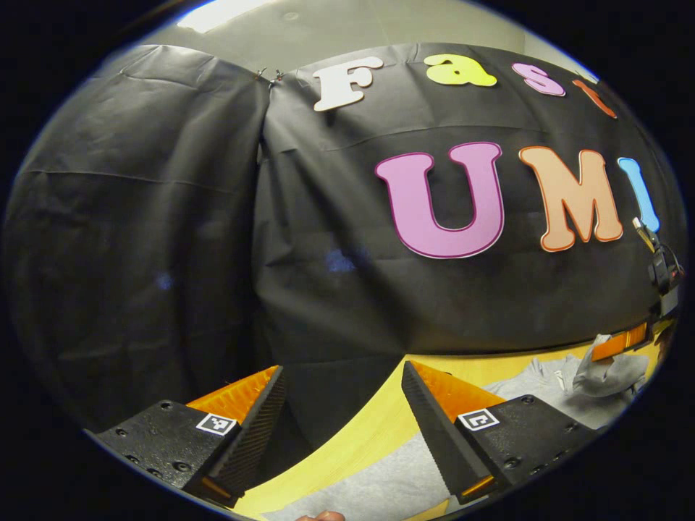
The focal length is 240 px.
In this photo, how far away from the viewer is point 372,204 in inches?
24.22

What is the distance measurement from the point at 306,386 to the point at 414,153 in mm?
865

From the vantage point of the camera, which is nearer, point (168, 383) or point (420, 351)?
point (168, 383)

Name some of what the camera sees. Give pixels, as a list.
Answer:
- garment [377, 485]

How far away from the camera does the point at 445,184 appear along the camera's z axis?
53.0cm

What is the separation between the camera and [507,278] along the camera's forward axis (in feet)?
1.610

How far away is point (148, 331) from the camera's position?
29.9 cm

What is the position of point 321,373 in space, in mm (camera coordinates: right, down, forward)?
(-81, 402, 642)

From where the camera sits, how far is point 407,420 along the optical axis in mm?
335

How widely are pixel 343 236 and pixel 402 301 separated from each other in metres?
0.260

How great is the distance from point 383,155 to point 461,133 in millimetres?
241

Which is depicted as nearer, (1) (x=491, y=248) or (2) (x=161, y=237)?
(2) (x=161, y=237)

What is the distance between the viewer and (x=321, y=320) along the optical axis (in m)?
0.652

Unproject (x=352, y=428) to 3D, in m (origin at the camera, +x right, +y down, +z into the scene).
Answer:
(0.012, 0.366, 0.333)

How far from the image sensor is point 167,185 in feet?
1.190

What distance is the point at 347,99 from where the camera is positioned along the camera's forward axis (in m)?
0.606

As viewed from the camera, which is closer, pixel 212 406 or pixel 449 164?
pixel 212 406

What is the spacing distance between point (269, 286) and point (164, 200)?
1.314ft
